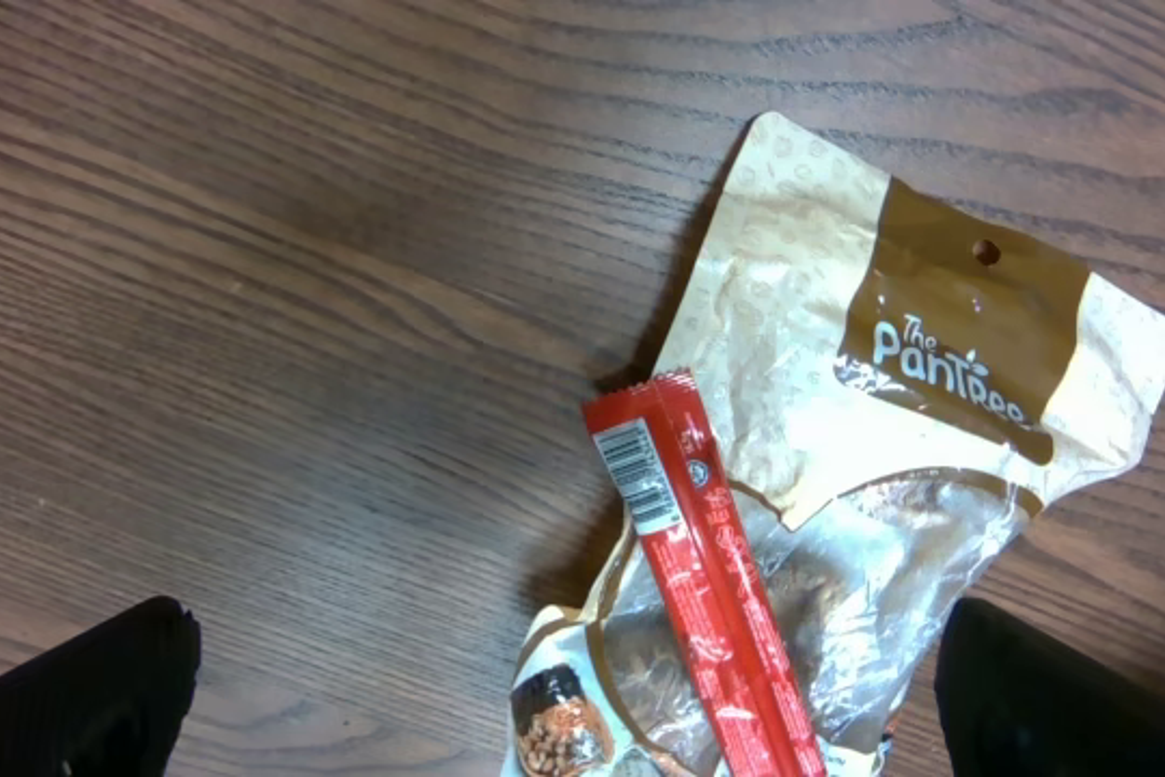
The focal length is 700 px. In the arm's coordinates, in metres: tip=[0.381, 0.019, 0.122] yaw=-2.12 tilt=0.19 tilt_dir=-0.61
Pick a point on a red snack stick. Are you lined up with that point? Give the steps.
Red snack stick: at (646, 421)
Where the gripper would land: (547, 388)
Gap right in the picture ≈ 0.029 m
Gap up in the picture ≈ -0.005 m
Picture right, in the arm's axes = (cos(yaw), sin(yaw)) = (cos(-2.12), sin(-2.12)) = (-0.522, -0.853)
Picture up, in the arm's axes = (-sin(yaw), cos(yaw)) = (0.853, -0.522)
Move = gap right × picture right + gap up × picture up = 0.029 × (-0.522, -0.853) + (-0.005) × (0.853, -0.522) = (-0.019, -0.022) m
Target = tip + move = (0.381, 0.019) + (-0.019, -0.022) = (0.362, -0.003) m
Distance to move = √((-0.019)² + (-0.022)²) = 0.029 m
Lined up (within 0.02 m)? 0.029 ≥ 0.02, so no
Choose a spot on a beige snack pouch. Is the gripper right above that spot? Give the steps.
Beige snack pouch: at (933, 370)
Where the gripper would land: (547, 388)
Gap right in the picture ≈ 0.107 m
Gap up in the picture ≈ 0.013 m
Picture right, in the arm's axes = (cos(yaw), sin(yaw)) = (cos(-2.12), sin(-2.12)) = (-0.522, -0.853)
Picture up, in the arm's axes = (-sin(yaw), cos(yaw)) = (0.853, -0.522)
Move = gap right × picture right + gap up × picture up = 0.107 × (-0.522, -0.853) + 0.013 × (0.853, -0.522) = (-0.045, -0.098) m
Target = tip + move = (0.381, 0.019) + (-0.045, -0.098) = (0.336, -0.079) m
Distance to move = √((-0.045)² + (-0.098)²) = 0.108 m
Lined up (within 0.02 m)? 0.108 ≥ 0.02, so no
